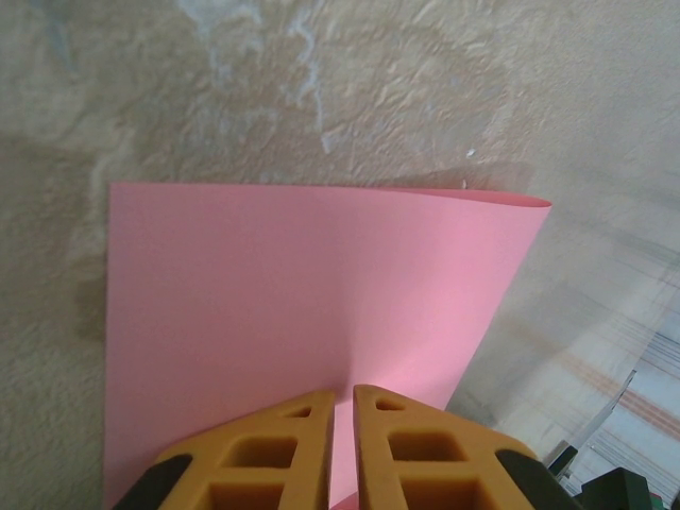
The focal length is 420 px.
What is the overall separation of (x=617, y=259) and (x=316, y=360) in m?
0.200

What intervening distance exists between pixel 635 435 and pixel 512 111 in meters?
0.752

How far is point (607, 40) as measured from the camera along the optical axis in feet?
0.327

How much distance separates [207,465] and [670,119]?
198 mm

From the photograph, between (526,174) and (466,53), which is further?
(526,174)

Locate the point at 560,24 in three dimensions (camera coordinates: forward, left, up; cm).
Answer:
(8.4, -4.6, 4.7)

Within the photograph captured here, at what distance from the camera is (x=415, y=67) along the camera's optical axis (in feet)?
0.211

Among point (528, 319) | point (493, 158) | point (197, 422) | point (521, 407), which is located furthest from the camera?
point (521, 407)

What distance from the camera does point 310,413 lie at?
0.254ft

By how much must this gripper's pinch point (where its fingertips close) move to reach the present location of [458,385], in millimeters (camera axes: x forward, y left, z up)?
(50, -42, -12)

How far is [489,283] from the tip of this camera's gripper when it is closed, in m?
0.051

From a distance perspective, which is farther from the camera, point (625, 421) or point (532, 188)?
point (625, 421)

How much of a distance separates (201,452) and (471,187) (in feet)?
0.240

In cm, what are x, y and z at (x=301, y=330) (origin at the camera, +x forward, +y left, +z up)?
(7.4, 0.6, -1.4)

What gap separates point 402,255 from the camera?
0.081 meters

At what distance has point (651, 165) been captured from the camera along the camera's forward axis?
0.173 m

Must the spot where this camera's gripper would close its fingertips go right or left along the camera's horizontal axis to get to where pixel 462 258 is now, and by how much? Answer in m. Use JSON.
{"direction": "right", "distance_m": 0.029}

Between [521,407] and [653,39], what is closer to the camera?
[653,39]

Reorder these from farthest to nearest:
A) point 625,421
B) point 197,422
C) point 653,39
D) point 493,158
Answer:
1. point 625,421
2. point 653,39
3. point 493,158
4. point 197,422

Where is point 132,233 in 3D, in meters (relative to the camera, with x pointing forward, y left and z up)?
(0.048, 0.024, 0.002)

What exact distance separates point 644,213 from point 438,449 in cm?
19.5

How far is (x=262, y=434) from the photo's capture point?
71mm

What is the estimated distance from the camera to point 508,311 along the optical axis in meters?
0.142

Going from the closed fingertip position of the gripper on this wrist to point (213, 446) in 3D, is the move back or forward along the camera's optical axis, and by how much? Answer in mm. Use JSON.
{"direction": "back", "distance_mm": 27}

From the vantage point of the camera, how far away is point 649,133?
15.2cm

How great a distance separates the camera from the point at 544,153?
106 mm

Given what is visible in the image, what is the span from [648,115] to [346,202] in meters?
0.137
